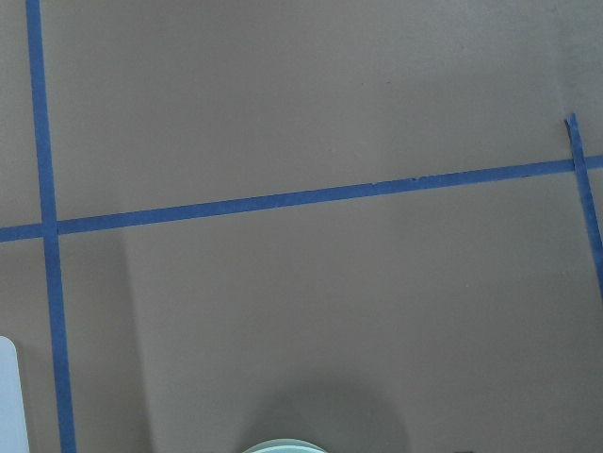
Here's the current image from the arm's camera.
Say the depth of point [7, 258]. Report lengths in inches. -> It's roughly 11.9 in from the lens.
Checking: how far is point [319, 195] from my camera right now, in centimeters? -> Maybe 32.5 cm.
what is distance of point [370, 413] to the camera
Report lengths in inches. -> Roughly 12.2 in from the viewpoint.
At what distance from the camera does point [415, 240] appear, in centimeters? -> About 32.7 cm.
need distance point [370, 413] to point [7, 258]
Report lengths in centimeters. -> Around 27.6 cm, point to point.
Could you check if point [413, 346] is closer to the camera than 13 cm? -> No
